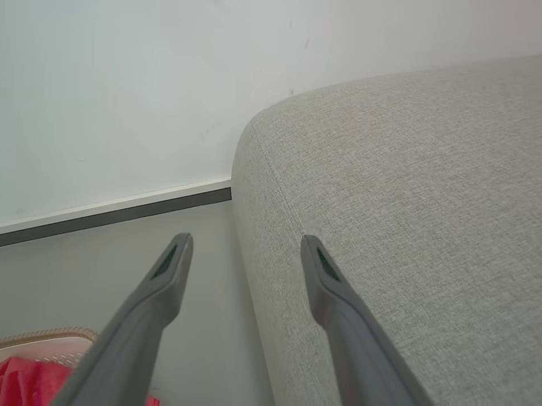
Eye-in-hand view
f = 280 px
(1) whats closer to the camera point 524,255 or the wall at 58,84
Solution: Point 524,255
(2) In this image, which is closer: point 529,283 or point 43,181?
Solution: Point 529,283
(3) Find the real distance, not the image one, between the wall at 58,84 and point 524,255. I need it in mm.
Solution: Roughly 666 mm
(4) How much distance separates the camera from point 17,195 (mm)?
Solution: Roughly 583 mm
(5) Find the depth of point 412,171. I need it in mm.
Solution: Roughly 205 mm
